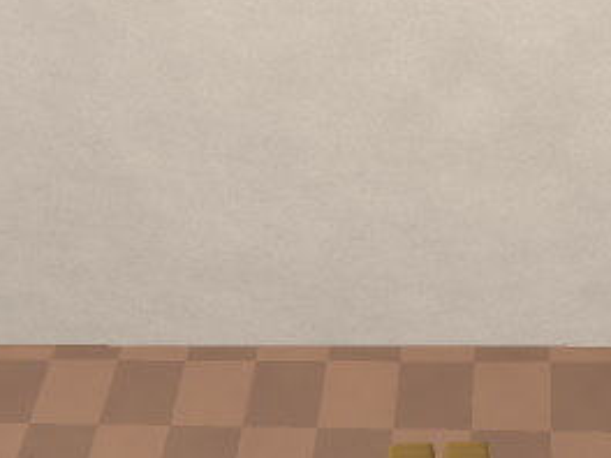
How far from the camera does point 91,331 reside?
117.9 cm

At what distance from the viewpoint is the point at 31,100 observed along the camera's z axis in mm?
846

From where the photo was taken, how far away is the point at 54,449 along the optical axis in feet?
1.58

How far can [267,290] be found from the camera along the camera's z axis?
1.04 m

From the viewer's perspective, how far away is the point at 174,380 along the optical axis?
19.46 inches

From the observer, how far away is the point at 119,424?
1.586 ft
